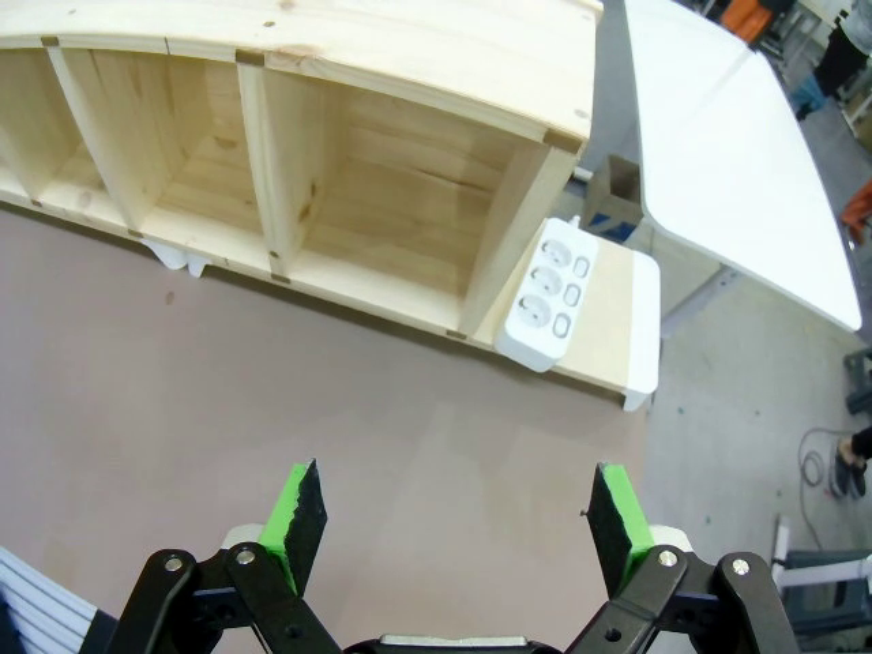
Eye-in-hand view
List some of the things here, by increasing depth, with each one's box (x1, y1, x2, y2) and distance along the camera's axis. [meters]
1. white power strip: [495, 217, 598, 372]; 0.485 m
2. wooden shelf unit: [0, 0, 600, 338]; 0.559 m
3. white table: [625, 0, 861, 338]; 0.878 m
4. cardboard box: [583, 155, 643, 243]; 1.799 m

